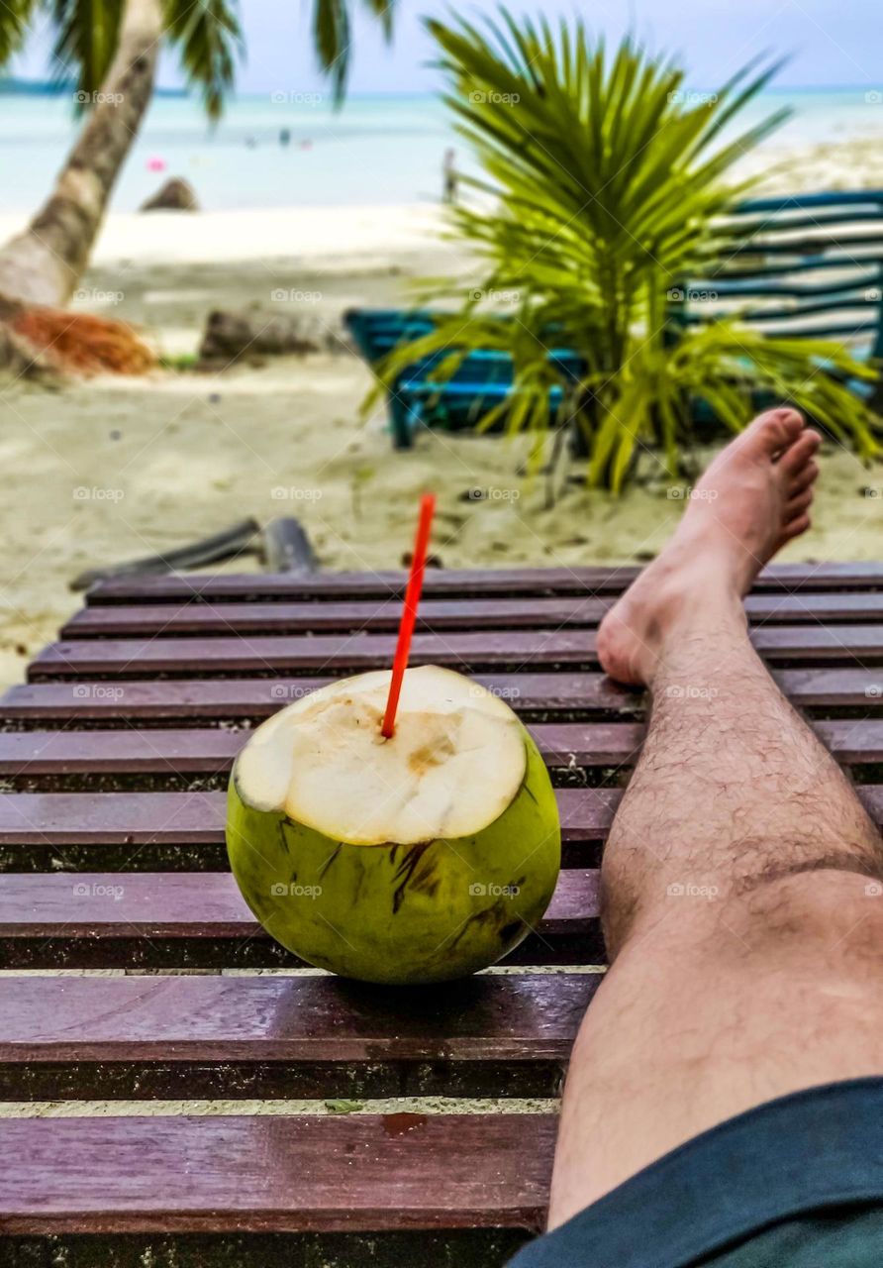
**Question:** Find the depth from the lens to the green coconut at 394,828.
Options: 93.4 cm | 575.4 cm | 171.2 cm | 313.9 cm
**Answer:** 93.4 cm

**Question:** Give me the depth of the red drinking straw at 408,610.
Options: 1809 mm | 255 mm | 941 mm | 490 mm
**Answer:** 941 mm

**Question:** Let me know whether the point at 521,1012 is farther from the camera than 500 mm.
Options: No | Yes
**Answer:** Yes

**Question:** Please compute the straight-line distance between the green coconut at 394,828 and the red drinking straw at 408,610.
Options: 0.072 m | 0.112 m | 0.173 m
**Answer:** 0.112 m

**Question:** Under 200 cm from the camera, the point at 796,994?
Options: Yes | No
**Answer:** Yes

